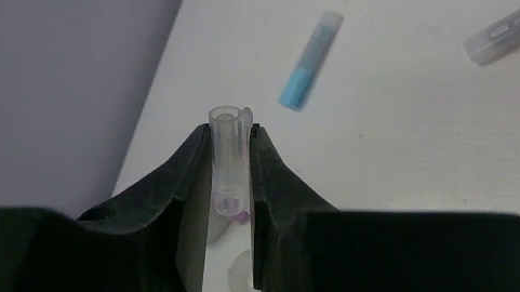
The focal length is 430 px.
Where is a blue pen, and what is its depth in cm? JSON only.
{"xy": [294, 94], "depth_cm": 46.2}
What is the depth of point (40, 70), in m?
0.732
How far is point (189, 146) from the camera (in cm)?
12.1
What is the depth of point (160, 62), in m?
0.812
